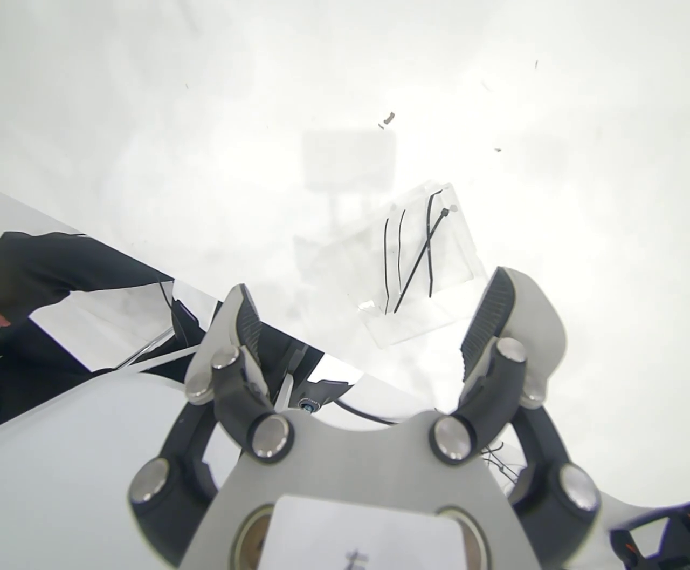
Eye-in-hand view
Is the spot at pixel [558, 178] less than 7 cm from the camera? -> No
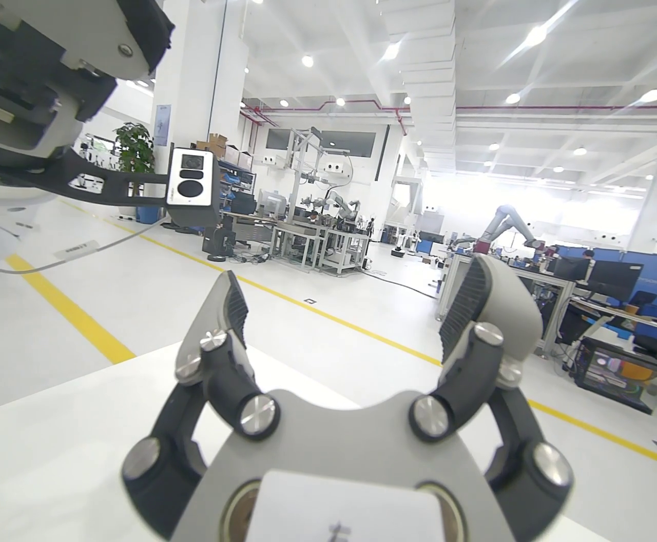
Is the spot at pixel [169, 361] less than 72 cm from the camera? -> Yes
